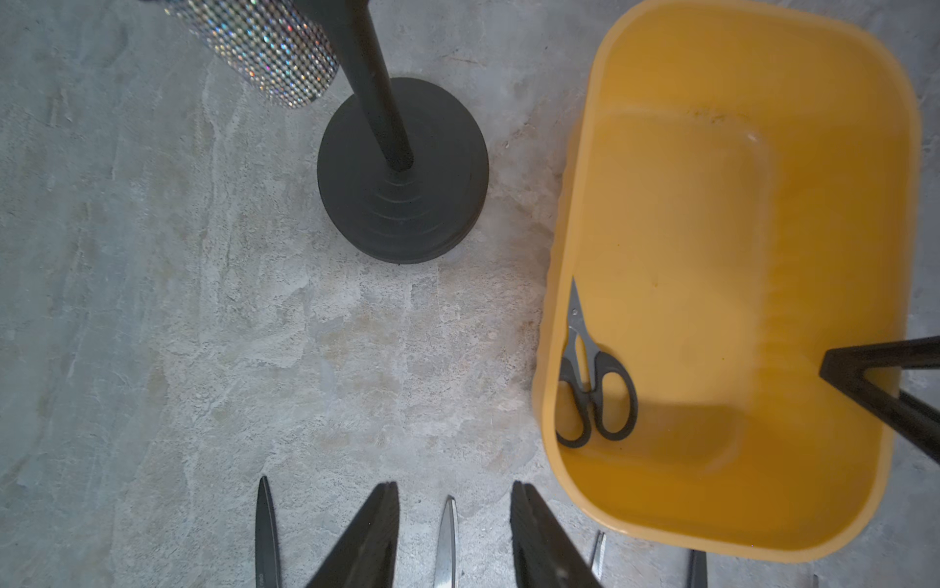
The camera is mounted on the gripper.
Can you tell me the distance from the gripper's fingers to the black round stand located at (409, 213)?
14.8 cm
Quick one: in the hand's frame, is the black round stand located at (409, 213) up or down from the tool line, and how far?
up: 4.2 cm
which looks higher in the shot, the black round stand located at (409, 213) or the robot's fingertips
the black round stand located at (409, 213)
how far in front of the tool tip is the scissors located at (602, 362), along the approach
10.7 cm
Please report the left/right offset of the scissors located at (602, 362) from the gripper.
right: 8.9 cm
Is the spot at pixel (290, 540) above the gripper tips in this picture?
no
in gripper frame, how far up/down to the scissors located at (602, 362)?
down: 3.9 cm
